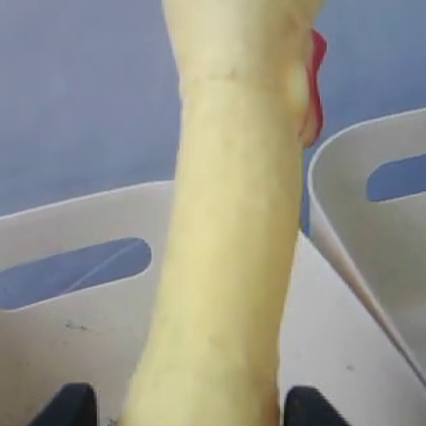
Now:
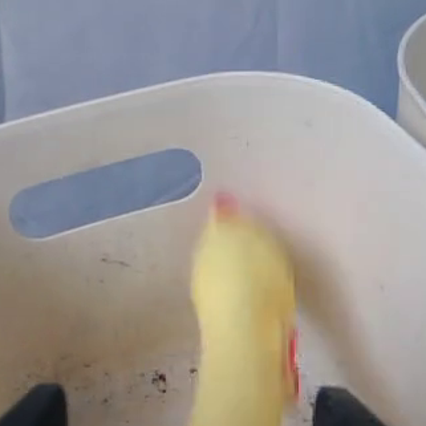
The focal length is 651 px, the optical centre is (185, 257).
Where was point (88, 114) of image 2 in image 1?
[58, 212]
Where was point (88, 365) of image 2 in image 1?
hidden
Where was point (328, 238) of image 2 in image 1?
hidden
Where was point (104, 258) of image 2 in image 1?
[67, 324]
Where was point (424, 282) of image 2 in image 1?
[323, 356]
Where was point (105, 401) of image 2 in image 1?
out of view
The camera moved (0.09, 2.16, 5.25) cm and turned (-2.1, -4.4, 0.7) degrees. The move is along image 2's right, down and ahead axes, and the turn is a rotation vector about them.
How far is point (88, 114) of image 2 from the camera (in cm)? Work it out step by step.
In image 1: (58, 212)
Lens distortion: small
Without the rotation = (58, 212) rotated by (2.1, 4.4, -0.7) degrees = (108, 190)
Parallax in y = 190 - 114 = 76 px
Pixels from centre = 190 - 257 = -67 px
Depth = (focal length * move down - pixels from centre * move ahead) / parallax = (651 * 2.16 - (-67) * 5.25) / 76 = (1406.16 - (-351.75)) / 76 = 1757.91 / 76 = 23.1 cm
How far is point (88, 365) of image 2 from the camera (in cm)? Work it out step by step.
In image 1: hidden, so can't triangulate
Depth: about 30.4 cm
